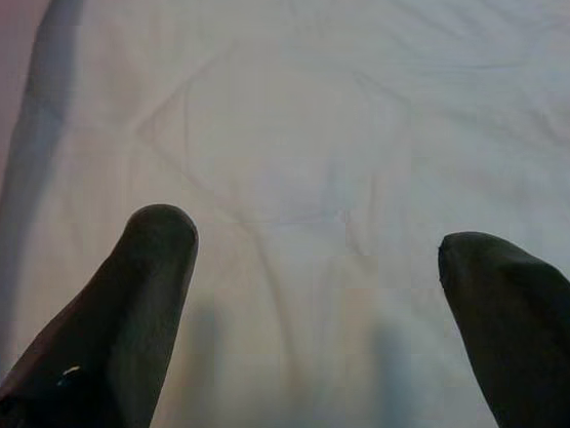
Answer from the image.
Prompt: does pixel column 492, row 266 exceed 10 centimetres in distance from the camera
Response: no

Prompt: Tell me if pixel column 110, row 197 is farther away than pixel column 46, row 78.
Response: no

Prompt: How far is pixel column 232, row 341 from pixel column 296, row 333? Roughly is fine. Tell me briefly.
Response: Around 3 centimetres, point to point.

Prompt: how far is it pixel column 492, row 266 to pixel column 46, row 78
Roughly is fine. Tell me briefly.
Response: approx 24 centimetres

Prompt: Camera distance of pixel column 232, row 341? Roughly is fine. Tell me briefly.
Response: Estimated at 17 centimetres.

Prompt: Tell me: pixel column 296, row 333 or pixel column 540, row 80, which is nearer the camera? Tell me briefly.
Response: pixel column 296, row 333

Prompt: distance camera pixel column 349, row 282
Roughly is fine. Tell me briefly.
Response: It's roughly 18 centimetres from the lens.

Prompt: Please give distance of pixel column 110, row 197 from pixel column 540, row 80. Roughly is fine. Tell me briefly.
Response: I'd say 23 centimetres.

